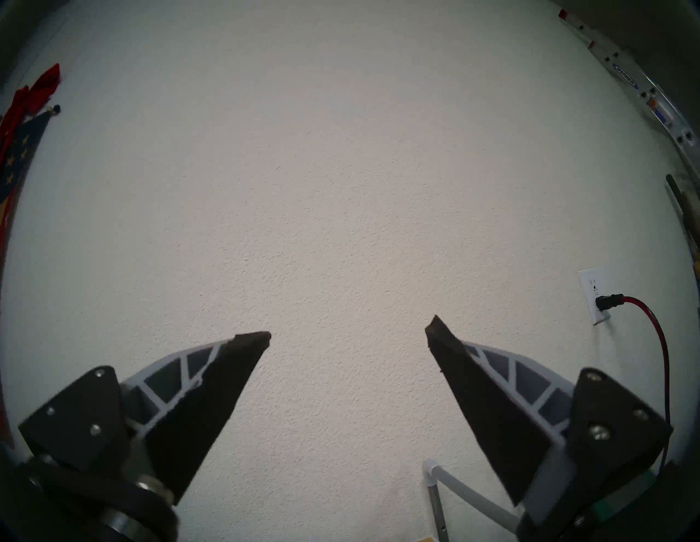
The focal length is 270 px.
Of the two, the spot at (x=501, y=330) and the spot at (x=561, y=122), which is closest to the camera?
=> That would be the spot at (x=501, y=330).
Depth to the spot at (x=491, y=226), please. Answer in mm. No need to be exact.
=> Maybe 474 mm.
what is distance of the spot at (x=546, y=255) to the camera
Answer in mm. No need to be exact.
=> The camera is 475 mm from the spot at (x=546, y=255).
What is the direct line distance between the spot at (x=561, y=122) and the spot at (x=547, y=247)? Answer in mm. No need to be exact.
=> They're about 462 mm apart.
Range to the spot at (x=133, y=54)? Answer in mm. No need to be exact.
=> It's about 502 mm away.
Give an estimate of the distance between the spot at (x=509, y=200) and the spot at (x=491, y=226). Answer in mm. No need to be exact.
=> Estimated: 85 mm.
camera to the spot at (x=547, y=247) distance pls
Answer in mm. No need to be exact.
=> Somewhere near 481 mm.
